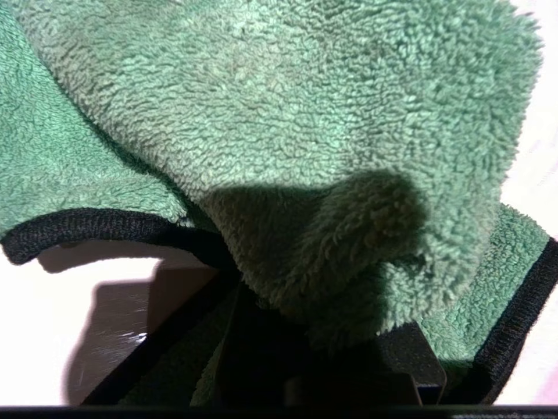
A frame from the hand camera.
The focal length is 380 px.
Using depth, how far is the spot at (x=83, y=344) from the spot at (x=4, y=359) (cm)? 1.9
How far is the spot at (x=4, y=359) from where the picture was taken (cm)? 9.7
What depth does the camera see the spot at (x=65, y=345) at (cm)? 10.1
Say whether the spot at (x=83, y=344) is located less than 4.3 centimetres from the camera that shot this. Reply YES or NO. NO.
Could you estimate how far the spot at (x=108, y=292) is from the camera (cm)? 10.5
what is distance between the spot at (x=64, y=122) and the spot at (x=69, y=326)
[cm] 5.9
For this image, determine the depth of the spot at (x=64, y=122). [cm] 11.0
Depth to the spot at (x=69, y=326), please. [cm] 10.2
